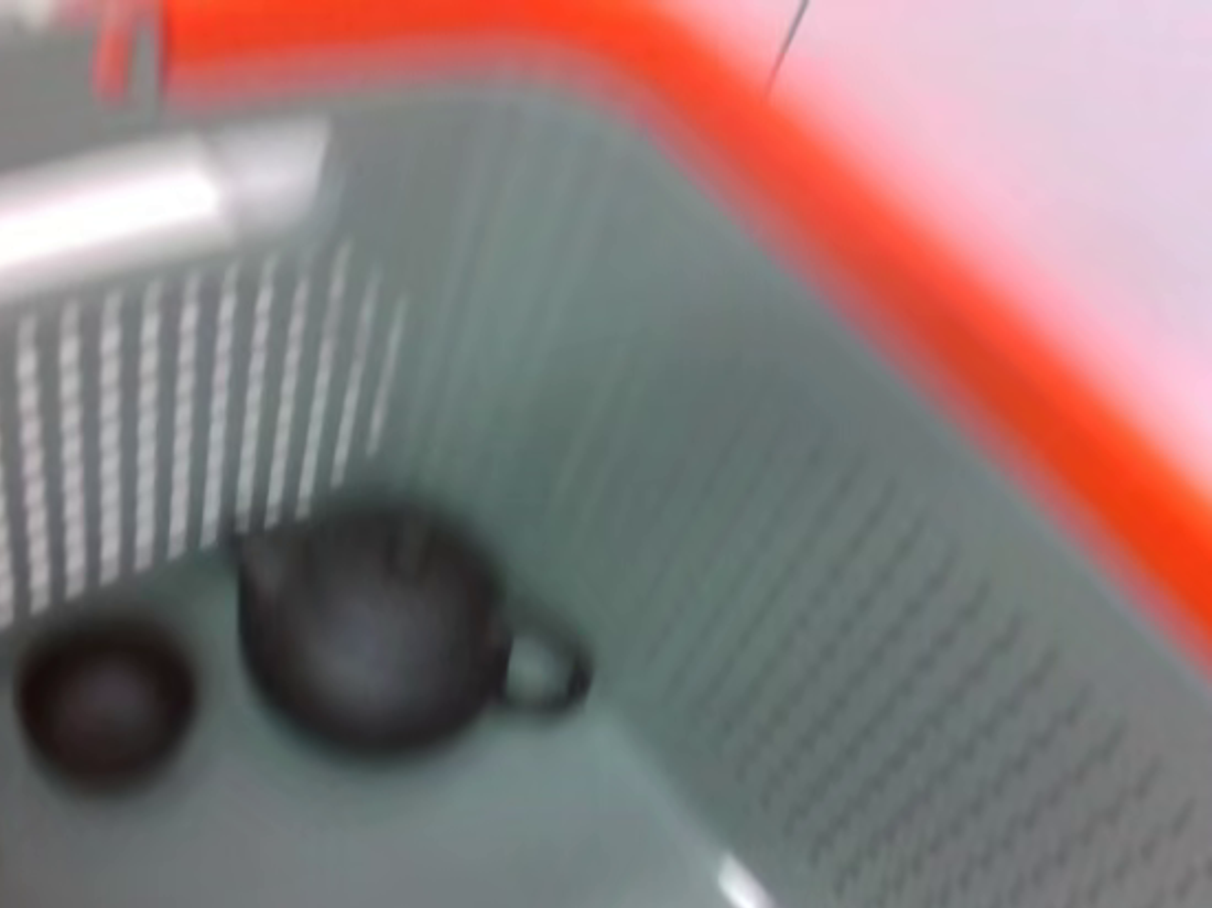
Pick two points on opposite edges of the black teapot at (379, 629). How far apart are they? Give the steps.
True size ≈ 7.5 cm
Opposite edges: (247, 665), (502, 597)
Apparent size = sqrt((502 - 247)^2 + (665 - 597)^2) = 264 px
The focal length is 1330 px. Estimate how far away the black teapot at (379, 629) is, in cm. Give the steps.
Distance from the camera = focal length * true size / apparent size = 1330 * 7.5 / 264 = 37.8 cm
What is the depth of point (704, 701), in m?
0.39
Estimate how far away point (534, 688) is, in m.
0.41
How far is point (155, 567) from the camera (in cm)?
38.4
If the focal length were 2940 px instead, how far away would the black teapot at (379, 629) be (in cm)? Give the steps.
Distance from the camera = focal length * true size / apparent size = 2940 * 7.5 / 264 = 83.5 cm
